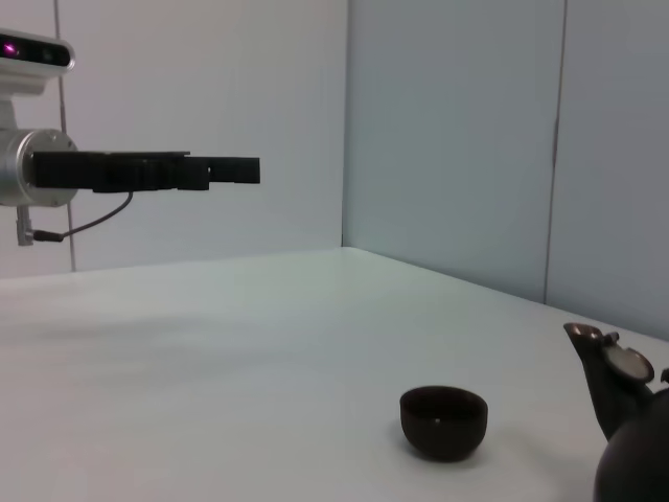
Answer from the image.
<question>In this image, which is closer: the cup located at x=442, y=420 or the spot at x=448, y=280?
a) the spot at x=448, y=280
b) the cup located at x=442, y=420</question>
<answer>b)</answer>
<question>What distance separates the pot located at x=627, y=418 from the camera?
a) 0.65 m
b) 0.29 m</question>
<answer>b)</answer>
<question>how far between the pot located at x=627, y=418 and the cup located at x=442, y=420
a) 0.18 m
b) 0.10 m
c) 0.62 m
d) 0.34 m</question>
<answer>b)</answer>
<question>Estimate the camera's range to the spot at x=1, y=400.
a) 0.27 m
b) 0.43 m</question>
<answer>b)</answer>
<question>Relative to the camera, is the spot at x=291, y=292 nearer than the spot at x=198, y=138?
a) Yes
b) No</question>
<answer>a)</answer>
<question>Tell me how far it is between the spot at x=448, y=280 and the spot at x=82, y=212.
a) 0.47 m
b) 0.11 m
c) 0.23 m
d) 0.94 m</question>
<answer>a)</answer>
